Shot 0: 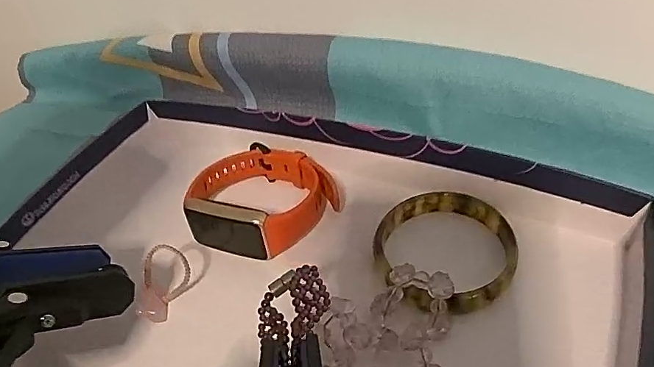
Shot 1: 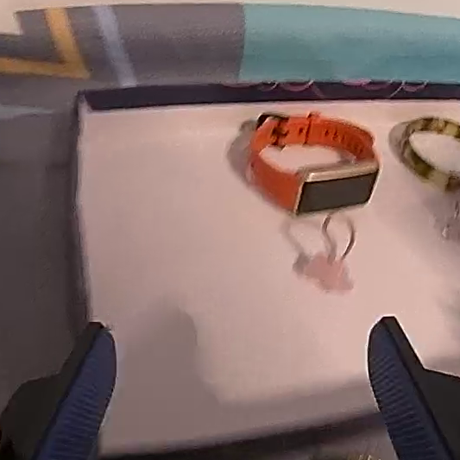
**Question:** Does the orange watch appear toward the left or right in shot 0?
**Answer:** left

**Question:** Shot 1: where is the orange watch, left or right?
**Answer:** right

